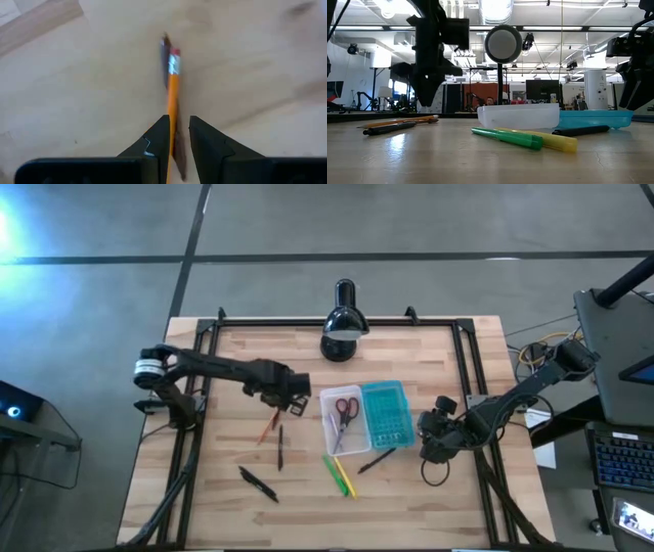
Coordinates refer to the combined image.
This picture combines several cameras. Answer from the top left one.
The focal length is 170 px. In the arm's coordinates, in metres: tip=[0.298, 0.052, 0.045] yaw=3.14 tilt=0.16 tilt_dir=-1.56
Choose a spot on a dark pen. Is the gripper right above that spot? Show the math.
Dark pen: pixel (164, 56)
Spot straight below the gripper: (176, 105)
Offset right in the image ≈ -0.010 m
Offset up in the image ≈ 0.045 m
Image right, in the arm's axes = (cos(yaw), sin(yaw)) = (cos(3.14), sin(3.14)) = (-1.000, 0.002)
Image up, in the arm's axes = (-sin(yaw), cos(yaw)) = (-0.002, -1.000)
Move = offset right × image right + offset up × image up = -0.010 × (-1.000, 0.002) + 0.045 × (-0.002, -1.000) = (0.010, -0.045) m
Target = tip + move = (0.298, 0.052) + (0.010, -0.045) = (0.308, 0.007) m
Length of the move = √(0.010² + (-0.045)²) = 0.046 m
Lined up (within 0.02 m)? 0.046 ≥ 0.02, so no
